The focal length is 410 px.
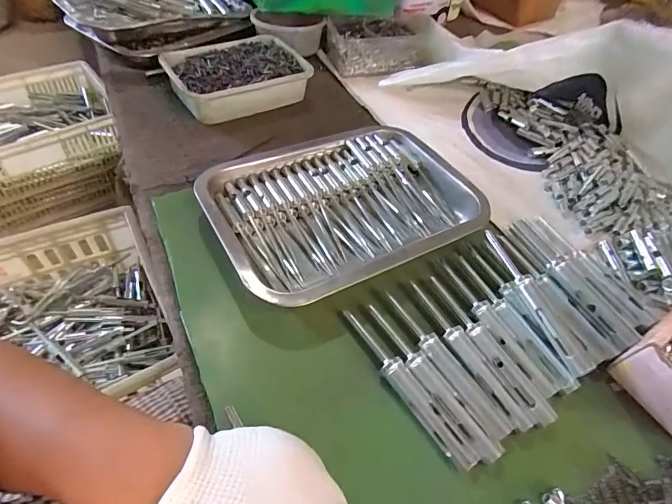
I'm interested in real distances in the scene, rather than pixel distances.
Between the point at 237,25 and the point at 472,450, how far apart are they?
65.6cm

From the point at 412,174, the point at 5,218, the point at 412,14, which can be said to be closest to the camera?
the point at 412,174

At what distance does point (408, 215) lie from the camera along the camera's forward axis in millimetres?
440

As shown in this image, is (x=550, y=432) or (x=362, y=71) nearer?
(x=550, y=432)

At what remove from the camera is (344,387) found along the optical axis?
324mm

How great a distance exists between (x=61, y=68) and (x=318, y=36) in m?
0.847

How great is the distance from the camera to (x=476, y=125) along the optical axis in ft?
1.879

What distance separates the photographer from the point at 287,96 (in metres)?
0.554

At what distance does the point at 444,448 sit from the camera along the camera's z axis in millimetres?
288

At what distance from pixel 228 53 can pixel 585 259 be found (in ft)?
1.658

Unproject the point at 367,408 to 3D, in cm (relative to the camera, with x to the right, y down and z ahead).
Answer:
(2.4, 12.0, 31.6)

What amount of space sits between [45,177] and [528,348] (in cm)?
109.5

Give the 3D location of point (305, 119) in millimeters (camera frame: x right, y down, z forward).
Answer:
(-43, -186, 577)

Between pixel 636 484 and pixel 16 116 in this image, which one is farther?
pixel 16 116

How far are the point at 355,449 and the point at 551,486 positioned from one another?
0.137 metres

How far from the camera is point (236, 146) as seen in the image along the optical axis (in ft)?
1.709

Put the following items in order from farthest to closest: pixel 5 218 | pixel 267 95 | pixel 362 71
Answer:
pixel 5 218 > pixel 362 71 > pixel 267 95

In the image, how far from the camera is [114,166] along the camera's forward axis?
1070 mm

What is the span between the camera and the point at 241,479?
206mm

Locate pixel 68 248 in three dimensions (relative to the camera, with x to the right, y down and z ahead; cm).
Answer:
(-49.0, -0.7, 75.5)

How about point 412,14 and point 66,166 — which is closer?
point 412,14

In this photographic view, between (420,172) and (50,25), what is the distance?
5.820 ft

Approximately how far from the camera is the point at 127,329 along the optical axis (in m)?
0.708
